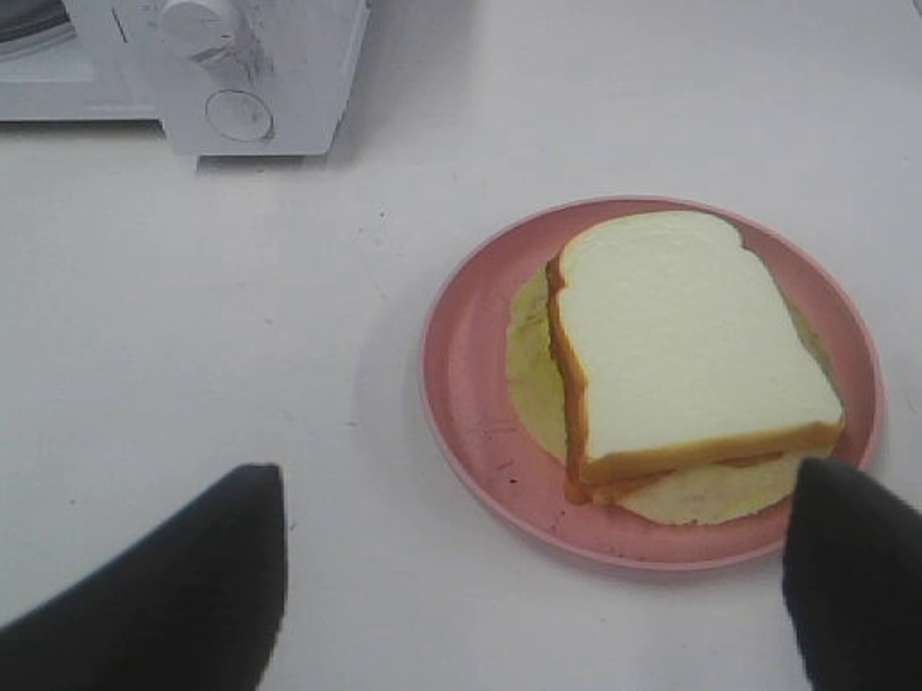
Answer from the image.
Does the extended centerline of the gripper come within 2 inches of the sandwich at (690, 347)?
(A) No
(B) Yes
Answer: (A)
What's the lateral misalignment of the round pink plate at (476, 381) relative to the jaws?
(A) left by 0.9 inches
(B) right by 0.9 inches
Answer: (A)
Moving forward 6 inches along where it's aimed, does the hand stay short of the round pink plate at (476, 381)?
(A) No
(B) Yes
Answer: (B)
